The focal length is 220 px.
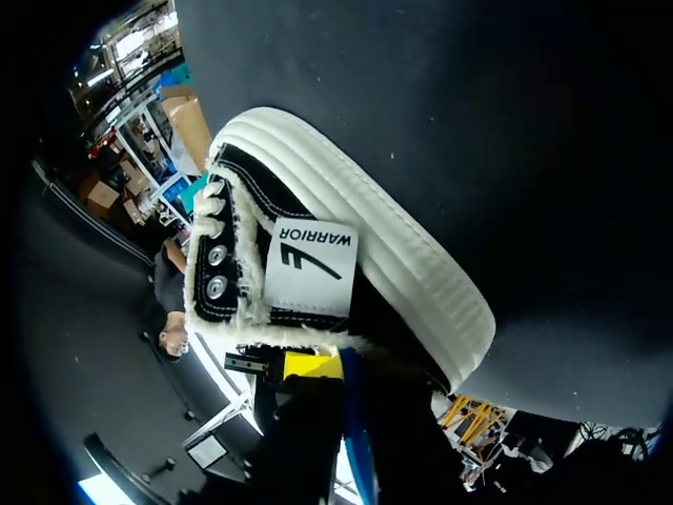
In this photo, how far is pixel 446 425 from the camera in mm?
2209

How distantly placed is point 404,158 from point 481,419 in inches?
131.13

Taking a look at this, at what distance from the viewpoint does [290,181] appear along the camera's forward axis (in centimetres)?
10.5

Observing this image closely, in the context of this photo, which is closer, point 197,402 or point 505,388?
point 505,388

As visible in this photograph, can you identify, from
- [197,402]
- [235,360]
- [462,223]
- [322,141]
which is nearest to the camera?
[462,223]

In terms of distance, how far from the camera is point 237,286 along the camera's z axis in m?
0.10

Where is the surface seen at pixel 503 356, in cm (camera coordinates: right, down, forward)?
(8.2, 4.7, 9.2)

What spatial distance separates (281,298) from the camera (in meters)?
0.10

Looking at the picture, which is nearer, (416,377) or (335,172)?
(416,377)

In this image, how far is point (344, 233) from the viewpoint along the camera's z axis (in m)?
0.10

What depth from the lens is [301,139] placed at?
0.10 meters

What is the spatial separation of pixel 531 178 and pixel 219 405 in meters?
4.02

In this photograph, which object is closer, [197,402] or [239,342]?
[239,342]

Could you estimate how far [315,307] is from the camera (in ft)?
0.31

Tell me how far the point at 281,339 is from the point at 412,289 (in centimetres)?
6.1

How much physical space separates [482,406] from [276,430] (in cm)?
334.1

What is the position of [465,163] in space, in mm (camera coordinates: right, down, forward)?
(34, -31, 54)

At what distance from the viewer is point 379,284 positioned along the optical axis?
9.5 centimetres

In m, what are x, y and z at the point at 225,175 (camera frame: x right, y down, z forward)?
(-0.081, -0.060, 0.117)

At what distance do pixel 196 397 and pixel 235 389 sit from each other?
0.76 m

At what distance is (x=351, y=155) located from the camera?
93 millimetres

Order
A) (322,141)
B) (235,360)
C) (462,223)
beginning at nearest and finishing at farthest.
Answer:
1. (462,223)
2. (322,141)
3. (235,360)
